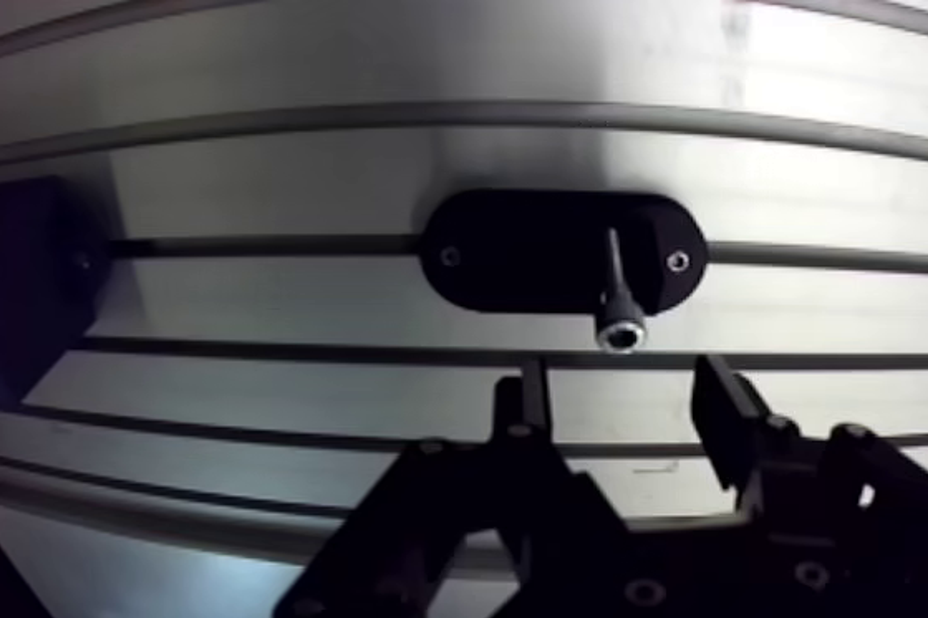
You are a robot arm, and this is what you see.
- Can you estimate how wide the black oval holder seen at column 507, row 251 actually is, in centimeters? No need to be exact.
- Approximately 4cm.
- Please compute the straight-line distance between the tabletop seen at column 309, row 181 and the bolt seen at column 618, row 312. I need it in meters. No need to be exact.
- Close to 0.12m.
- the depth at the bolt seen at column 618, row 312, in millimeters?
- It's about 192mm away.
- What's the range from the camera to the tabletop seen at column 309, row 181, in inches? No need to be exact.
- I'd estimate 9in.
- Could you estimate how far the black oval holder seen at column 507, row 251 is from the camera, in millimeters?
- That's 224mm.
